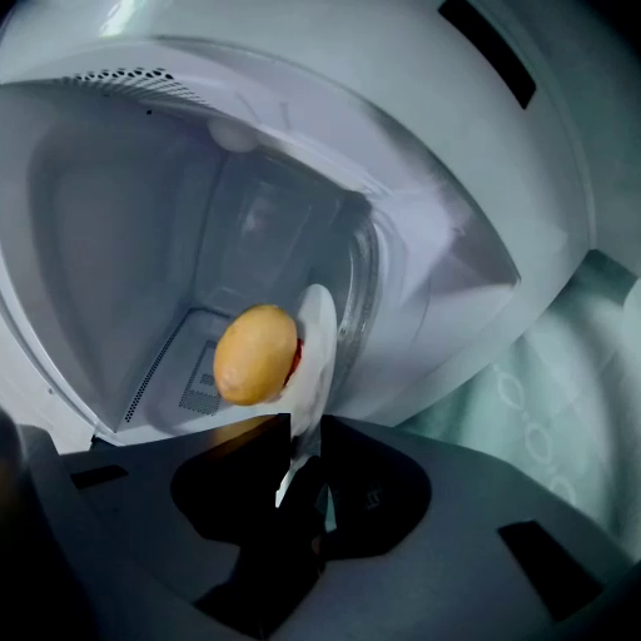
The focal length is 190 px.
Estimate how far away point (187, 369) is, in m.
0.258
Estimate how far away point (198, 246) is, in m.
0.256
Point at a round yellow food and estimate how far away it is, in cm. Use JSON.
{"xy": [256, 351], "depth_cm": 13.2}
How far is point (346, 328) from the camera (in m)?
0.126
